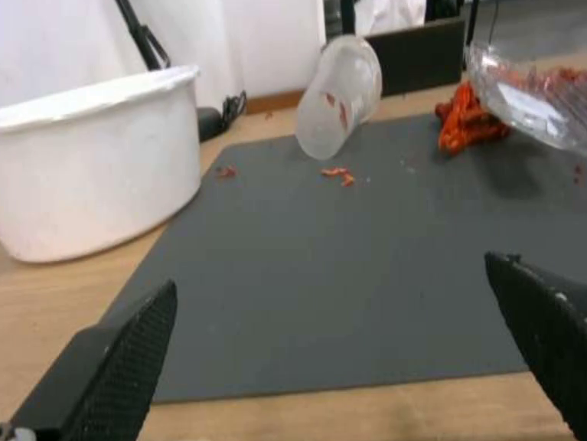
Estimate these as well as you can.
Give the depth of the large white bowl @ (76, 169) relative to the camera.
11.9 in.
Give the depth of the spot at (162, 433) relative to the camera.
6.4 in.
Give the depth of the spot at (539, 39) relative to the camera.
94.5 in.
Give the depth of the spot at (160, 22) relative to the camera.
30.1 in.
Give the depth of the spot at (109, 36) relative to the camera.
30.6 in.
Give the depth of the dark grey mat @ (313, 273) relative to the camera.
9.5 in.
